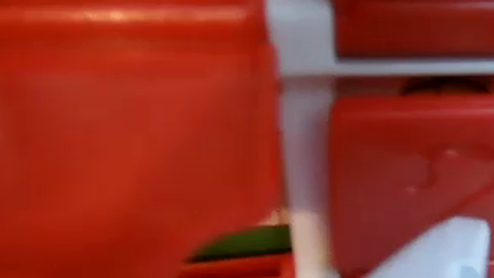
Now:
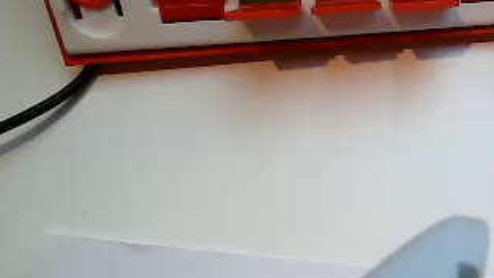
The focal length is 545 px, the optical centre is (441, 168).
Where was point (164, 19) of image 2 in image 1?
out of view
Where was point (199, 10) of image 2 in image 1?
out of view
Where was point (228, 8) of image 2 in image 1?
out of view
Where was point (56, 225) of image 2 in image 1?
out of view
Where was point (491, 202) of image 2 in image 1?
out of view
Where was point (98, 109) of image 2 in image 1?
out of view
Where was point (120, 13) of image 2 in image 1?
out of view
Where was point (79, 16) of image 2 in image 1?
out of view
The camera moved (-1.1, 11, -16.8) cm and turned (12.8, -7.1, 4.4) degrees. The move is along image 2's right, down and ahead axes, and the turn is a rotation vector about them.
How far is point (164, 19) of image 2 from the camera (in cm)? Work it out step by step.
Same point in image 1: out of view, so can't triangulate
Estimated depth ~ 23.3 cm
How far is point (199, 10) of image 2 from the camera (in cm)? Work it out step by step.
Same point in image 1: out of view, so can't triangulate
Estimated depth ~ 23.3 cm
